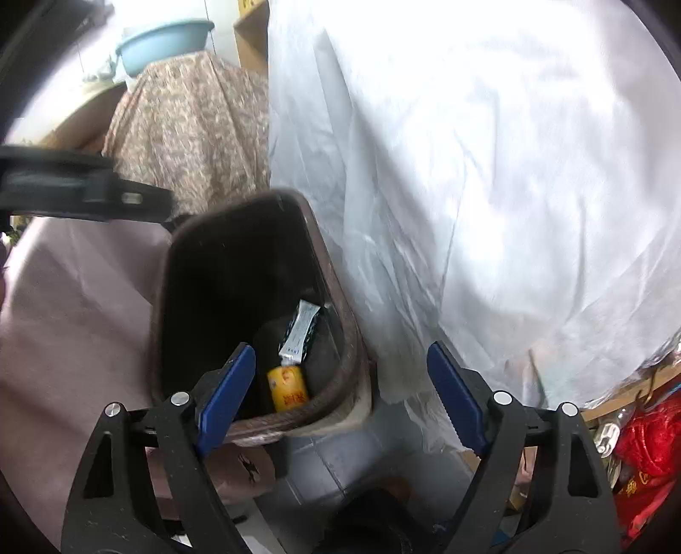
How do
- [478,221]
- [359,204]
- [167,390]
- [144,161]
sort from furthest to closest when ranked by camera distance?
[144,161] > [359,204] > [167,390] > [478,221]

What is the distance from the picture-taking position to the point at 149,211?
0.364ft

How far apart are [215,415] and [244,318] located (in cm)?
46.1

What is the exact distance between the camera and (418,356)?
0.305 meters

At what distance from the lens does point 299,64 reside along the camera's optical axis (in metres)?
0.315

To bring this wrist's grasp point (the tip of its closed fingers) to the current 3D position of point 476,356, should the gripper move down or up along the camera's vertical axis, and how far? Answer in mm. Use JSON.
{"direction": "down", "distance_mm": 27}

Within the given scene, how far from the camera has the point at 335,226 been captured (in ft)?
1.559

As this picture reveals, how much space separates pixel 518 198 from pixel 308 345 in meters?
0.451

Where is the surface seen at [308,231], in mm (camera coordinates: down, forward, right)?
(-49, 282, -35)

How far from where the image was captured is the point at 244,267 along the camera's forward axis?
1.379 ft

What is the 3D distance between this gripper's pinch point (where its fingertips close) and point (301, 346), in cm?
37.2

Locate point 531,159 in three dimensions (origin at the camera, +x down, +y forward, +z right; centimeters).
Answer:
(-6.2, 10.2, 10.2)

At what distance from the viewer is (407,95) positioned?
146 mm

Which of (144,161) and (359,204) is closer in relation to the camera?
(359,204)

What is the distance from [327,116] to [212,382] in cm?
38.9

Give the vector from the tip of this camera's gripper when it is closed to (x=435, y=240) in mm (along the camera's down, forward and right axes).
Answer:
(-62, 46, 65)

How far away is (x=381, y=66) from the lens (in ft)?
0.489

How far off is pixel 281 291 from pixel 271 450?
1.552 feet

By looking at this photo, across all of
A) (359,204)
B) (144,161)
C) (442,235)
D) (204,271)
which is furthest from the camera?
(144,161)

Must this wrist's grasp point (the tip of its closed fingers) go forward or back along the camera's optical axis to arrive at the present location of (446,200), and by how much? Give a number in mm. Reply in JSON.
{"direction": "forward", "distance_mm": 25}

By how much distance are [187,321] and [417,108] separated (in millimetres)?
348

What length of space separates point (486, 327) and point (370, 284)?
0.789ft

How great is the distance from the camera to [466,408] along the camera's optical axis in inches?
2.85

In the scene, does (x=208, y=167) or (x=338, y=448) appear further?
(x=208, y=167)

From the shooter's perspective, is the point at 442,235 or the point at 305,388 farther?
the point at 305,388

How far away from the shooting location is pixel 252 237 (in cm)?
38.7

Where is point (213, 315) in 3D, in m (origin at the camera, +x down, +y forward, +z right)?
(0.066, 0.395, -0.211)
